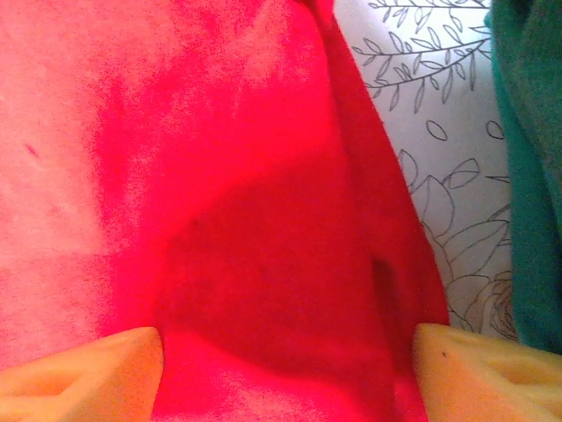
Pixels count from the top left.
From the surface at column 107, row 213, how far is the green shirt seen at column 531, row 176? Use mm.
124
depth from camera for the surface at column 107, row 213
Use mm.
109
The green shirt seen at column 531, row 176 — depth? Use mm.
90
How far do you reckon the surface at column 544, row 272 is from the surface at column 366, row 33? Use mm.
82
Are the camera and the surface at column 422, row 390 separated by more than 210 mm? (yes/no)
No.
